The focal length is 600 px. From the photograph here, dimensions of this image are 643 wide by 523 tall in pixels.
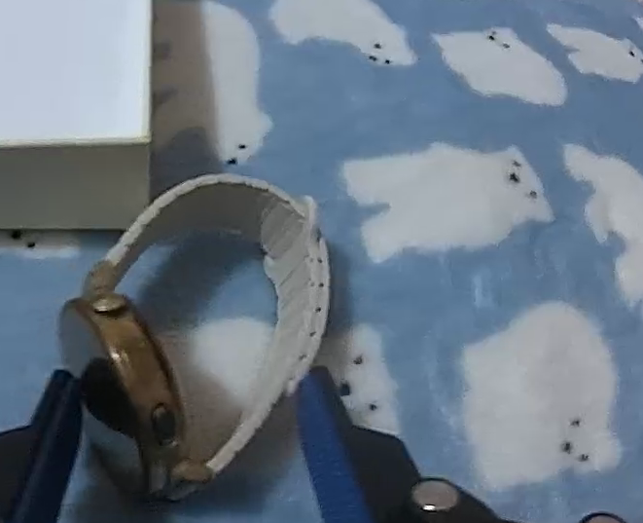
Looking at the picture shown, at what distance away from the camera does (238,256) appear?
161mm

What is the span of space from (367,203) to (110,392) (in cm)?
10.4

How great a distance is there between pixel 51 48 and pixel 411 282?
0.151 metres

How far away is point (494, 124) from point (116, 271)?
156 mm

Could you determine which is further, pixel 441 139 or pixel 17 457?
pixel 441 139

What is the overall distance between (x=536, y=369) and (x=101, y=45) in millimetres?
183

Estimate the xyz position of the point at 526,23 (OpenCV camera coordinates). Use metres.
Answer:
(0.108, -0.115, 0.273)

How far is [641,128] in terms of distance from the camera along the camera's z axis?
246 mm

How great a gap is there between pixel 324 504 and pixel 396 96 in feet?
0.515

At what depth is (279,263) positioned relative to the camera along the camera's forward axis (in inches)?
6.04

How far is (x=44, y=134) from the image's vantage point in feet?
0.553

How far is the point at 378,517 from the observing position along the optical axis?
80 mm

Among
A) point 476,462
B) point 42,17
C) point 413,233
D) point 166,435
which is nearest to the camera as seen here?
point 166,435

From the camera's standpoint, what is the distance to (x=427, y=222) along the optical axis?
182mm

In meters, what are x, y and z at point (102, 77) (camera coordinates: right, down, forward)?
(-0.074, -0.064, 0.189)

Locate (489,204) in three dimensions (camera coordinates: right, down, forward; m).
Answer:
(0.056, -0.018, 0.192)

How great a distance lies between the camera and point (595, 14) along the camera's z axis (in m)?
0.308

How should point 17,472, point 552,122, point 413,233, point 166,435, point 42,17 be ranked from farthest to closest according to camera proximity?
point 552,122 → point 42,17 → point 413,233 → point 166,435 → point 17,472

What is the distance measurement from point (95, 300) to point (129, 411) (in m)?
0.022

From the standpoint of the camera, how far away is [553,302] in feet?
0.575

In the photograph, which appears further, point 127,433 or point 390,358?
point 390,358

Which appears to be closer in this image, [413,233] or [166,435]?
[166,435]

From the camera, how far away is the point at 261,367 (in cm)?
14.2
